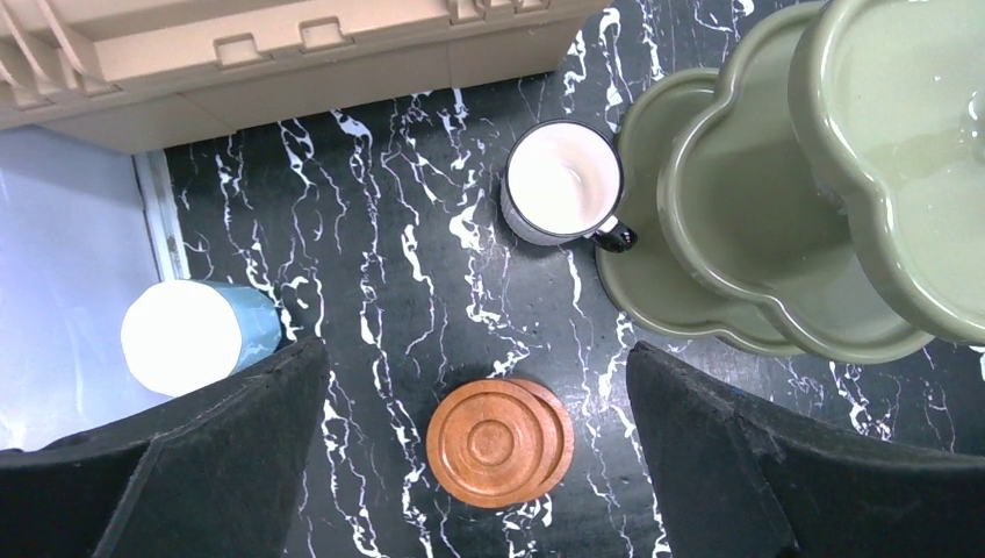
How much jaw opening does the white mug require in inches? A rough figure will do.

around 3 inches

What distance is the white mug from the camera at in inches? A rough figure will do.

around 15 inches

